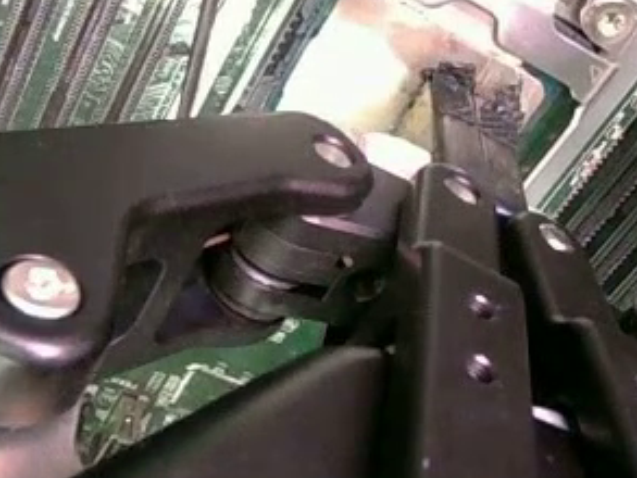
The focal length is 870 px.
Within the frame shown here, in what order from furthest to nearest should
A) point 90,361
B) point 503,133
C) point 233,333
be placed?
point 503,133 → point 233,333 → point 90,361

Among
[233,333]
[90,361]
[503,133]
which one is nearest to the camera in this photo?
[90,361]

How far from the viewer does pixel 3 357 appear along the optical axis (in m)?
0.067

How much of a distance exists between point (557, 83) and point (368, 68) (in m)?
0.036

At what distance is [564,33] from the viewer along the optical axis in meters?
0.152

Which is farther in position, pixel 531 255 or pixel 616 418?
pixel 531 255

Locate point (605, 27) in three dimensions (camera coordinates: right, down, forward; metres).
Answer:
(0.052, -0.038, 0.150)

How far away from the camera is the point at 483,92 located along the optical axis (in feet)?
0.510

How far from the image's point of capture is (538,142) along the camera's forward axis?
0.547ft

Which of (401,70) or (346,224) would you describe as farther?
(401,70)

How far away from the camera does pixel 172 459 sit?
0.068 meters

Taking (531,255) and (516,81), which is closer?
(531,255)

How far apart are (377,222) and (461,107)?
0.043 m

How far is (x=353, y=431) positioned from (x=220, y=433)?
0.043ft

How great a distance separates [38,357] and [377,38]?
0.328ft

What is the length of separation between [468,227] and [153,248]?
0.041 metres

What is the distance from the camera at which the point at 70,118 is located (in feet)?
0.551

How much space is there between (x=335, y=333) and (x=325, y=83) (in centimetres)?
5.8

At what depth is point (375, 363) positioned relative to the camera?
0.088 metres

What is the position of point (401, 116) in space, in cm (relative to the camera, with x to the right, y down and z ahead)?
(1.6, -2.3, 16.0)

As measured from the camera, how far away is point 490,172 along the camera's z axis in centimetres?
13.5

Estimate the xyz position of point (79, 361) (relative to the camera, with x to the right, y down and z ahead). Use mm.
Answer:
(-19, 10, 71)

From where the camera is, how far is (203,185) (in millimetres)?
95
